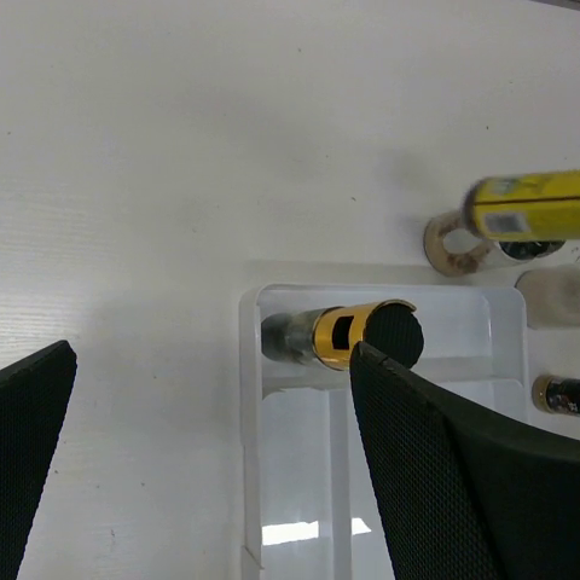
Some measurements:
Sideways adjustment for the jar at (x=568, y=296)? Roughly is fine. Tell me briefly.
Around 319 millimetres right.
whats the distance gripper tips -> the white three-compartment tray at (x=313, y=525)
Roughly is fine. Tell me briefly.
Approximately 327 millimetres.
